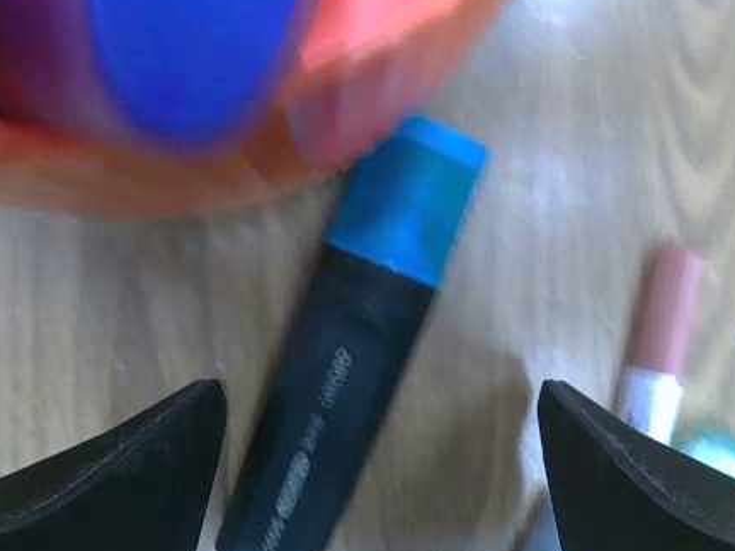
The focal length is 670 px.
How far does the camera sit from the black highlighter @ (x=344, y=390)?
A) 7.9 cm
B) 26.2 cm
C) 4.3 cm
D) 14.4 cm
D) 14.4 cm
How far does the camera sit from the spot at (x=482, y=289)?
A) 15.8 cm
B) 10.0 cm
A) 15.8 cm
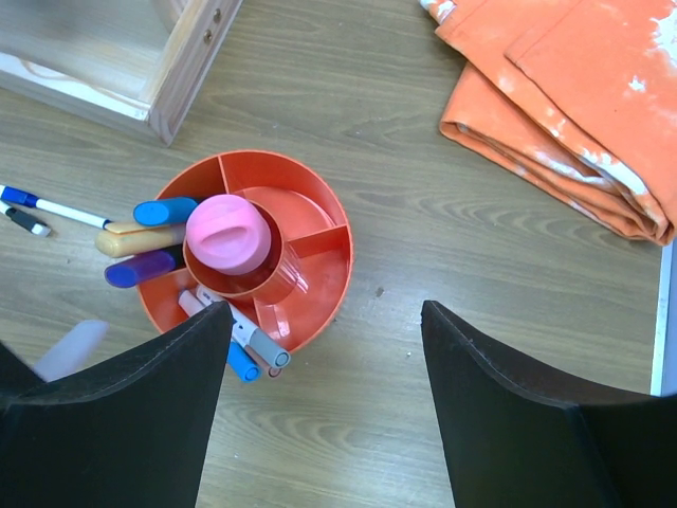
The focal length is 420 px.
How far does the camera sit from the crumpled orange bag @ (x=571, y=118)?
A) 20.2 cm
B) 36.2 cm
B) 36.2 cm
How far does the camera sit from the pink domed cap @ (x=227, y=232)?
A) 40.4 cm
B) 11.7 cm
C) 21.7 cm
C) 21.7 cm
